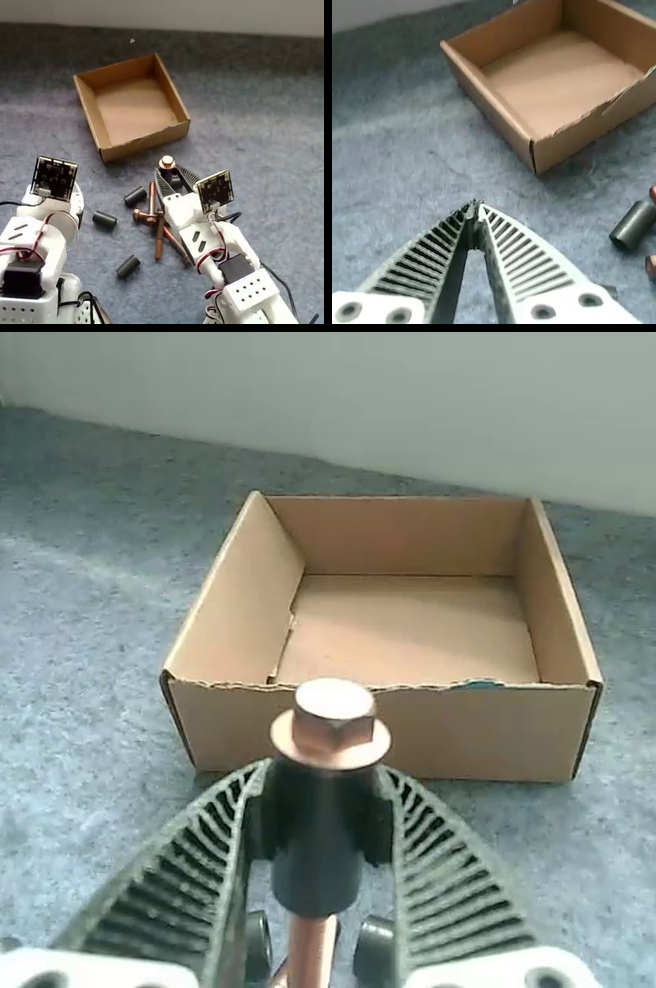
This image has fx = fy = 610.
Question: How far does the camera sit from the brown cardboard box near x=476, y=729?
A: 0.214 m B: 0.107 m C: 0.151 m D: 0.302 m
Answer: A

Question: With the copper hex bolt near x=328, y=727 as zero, what's the depth of the point at x=247, y=476?
A: 0.390 m B: 0.719 m C: 0.211 m
Answer: A

Question: does the black tube sleeve near x=317, y=853 exceed 0.19 m in distance from the camera
A: Yes B: No
Answer: B

Question: What's the z-distance of the point at x=60, y=949 from the camera?
A: 0.025 m B: 0.043 m C: 0.076 m D: 0.014 m
Answer: C

